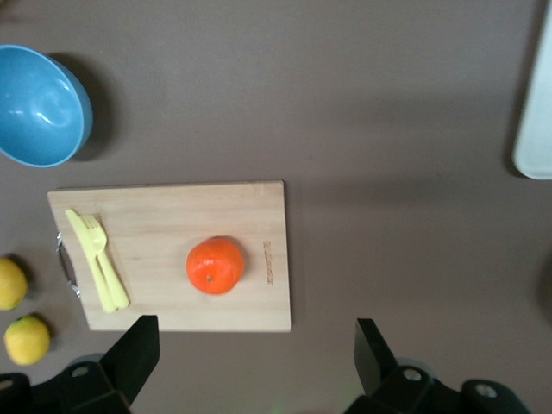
<question>If the orange at (216, 260) were removed, would the number of items to the left of the gripper, from the camera's view, go down?</question>
<answer>Yes.</answer>
<question>After a vertical cut through the gripper's center, which piece, left or right, should I keep to get rid of the orange at (216, 260)?</question>
<answer>Right.</answer>
